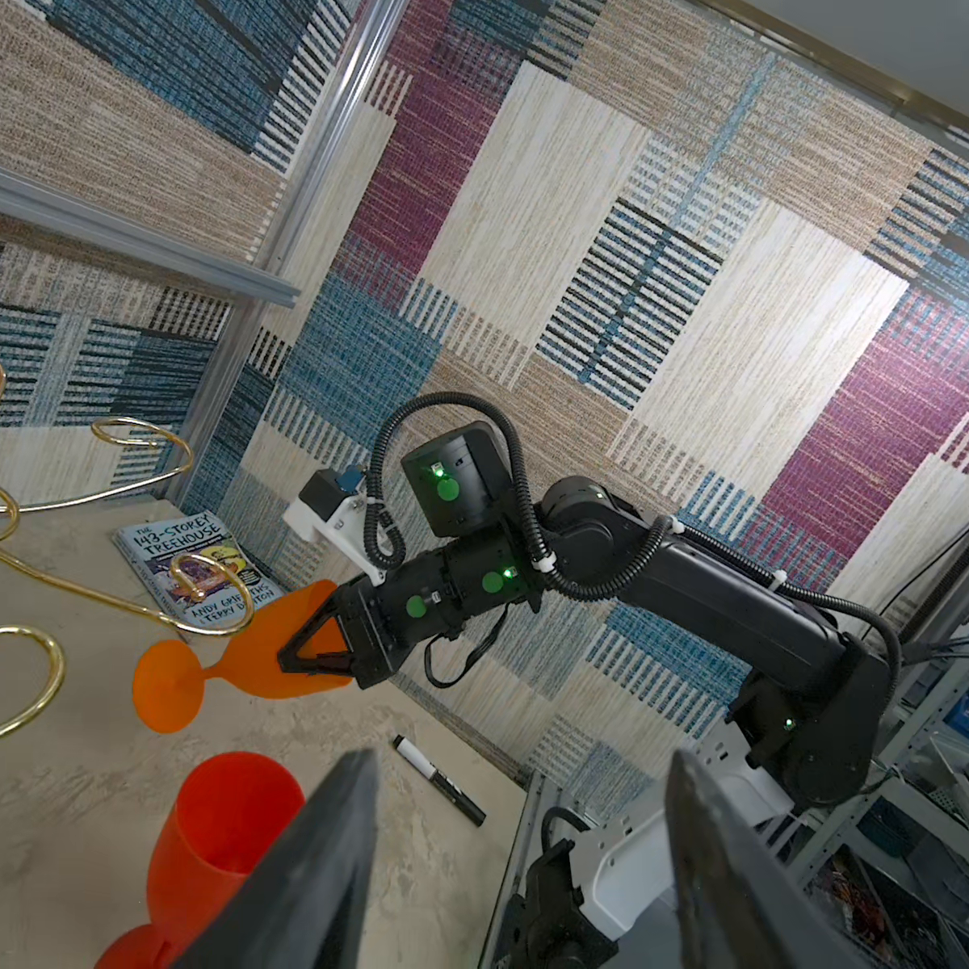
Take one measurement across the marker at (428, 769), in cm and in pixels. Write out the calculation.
True span ≈ 14.5 cm
Edge pixels: (395, 738), (483, 822)
Span in pixels = √((483 - 395)² + (822 - 738)²) = 122 px
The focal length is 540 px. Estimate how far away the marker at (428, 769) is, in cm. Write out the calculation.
Depth = focal length · true span / span in pixels = 540 · 14.5 / 122 = 64.2 cm
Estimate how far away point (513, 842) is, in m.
0.680
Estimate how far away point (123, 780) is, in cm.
49.2
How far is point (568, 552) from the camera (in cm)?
38.1
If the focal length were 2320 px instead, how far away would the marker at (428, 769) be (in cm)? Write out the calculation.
Depth = focal length · true span / span in pixels = 2320 · 14.5 / 122 = 275.7 cm
